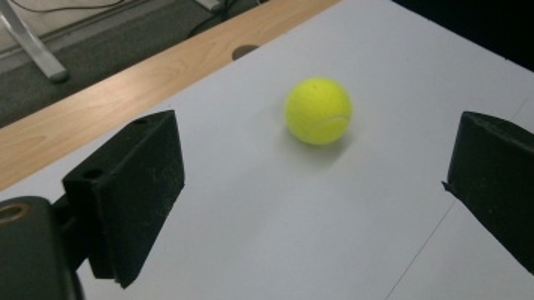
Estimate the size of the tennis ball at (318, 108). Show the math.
True size ≈ 6.3 cm
Edges: (318, 77), (318, 143)
Size in pixels = 143 - 77 = 66 px
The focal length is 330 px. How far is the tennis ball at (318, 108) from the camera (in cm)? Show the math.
Distance = focal length · true size / size in pixels = 330 · 6.3 / 66 = 31.5 cm
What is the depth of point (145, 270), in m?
0.254
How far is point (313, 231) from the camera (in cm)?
28.7
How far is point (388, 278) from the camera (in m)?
0.268
